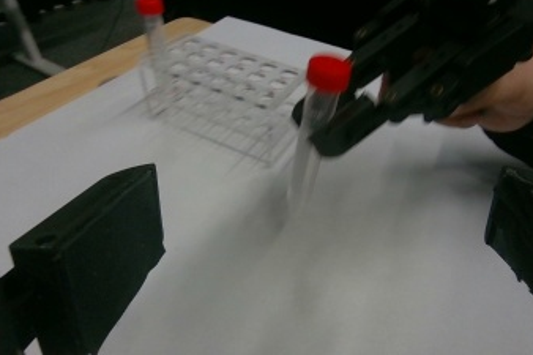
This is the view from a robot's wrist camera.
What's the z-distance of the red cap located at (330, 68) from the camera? 16.5 cm
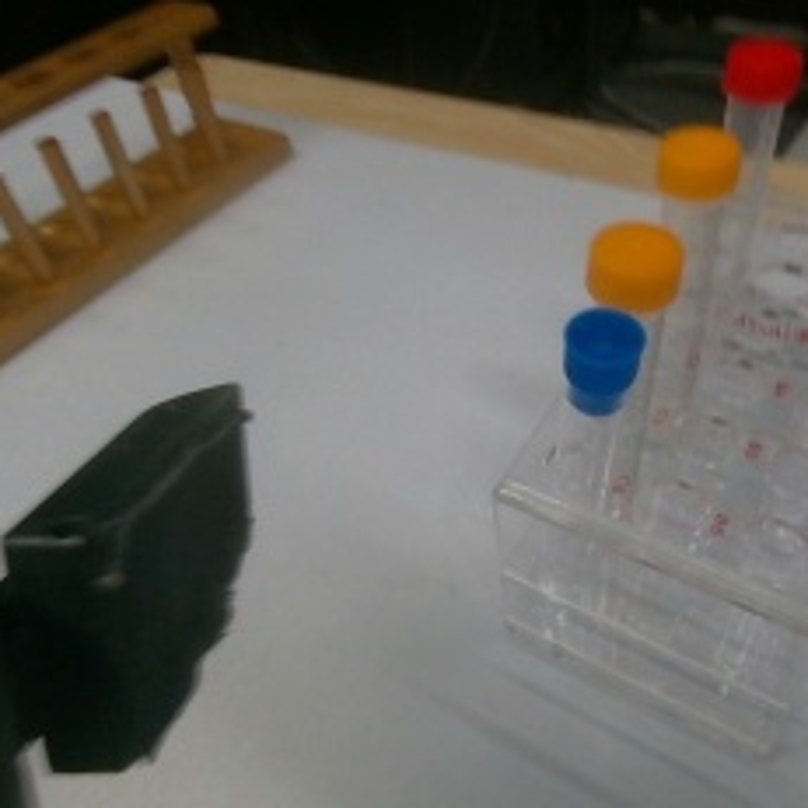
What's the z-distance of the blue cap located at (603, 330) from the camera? 16.7 cm
